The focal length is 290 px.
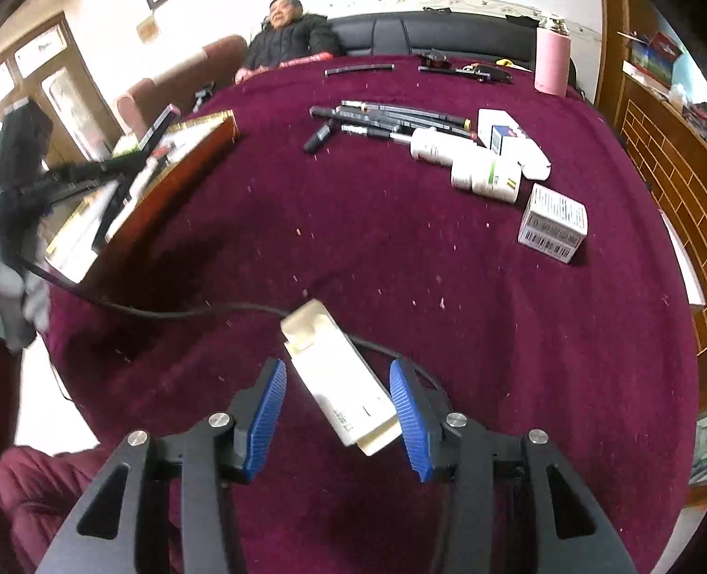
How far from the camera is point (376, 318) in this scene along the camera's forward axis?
17.2 centimetres

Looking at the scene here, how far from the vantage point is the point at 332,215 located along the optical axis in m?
0.229

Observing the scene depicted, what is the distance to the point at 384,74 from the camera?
0.439 meters

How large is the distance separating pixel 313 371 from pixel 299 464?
0.053 m

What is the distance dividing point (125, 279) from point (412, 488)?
318 mm

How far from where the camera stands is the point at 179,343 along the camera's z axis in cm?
18.2

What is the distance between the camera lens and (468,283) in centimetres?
17.5

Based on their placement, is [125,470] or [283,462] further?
[283,462]

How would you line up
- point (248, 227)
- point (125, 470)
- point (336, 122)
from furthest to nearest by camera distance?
point (336, 122) > point (248, 227) > point (125, 470)

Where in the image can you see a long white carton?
[336,382]

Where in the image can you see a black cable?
(168, 315)

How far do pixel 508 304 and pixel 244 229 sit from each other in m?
0.219

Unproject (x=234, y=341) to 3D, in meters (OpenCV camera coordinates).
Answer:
(-0.079, 0.036, 0.177)

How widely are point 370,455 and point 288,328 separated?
0.286 feet

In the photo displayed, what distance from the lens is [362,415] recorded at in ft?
0.408

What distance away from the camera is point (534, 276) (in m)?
0.170

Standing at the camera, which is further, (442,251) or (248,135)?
(248,135)

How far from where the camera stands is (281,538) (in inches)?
4.11

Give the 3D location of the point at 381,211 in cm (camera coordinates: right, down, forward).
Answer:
(2.3, -6.0, 22.3)
